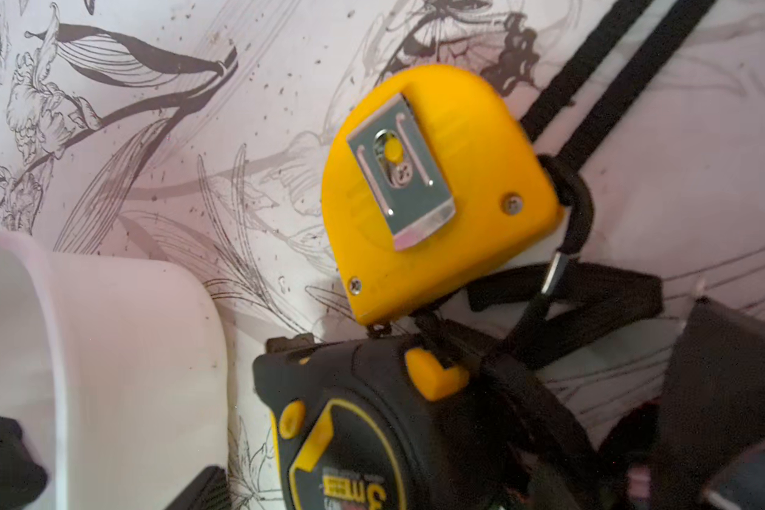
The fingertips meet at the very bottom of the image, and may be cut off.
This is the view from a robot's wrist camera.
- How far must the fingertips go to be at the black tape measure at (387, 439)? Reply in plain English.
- The gap between the jaw tips and the black tape measure at (387, 439) is about 12 mm.
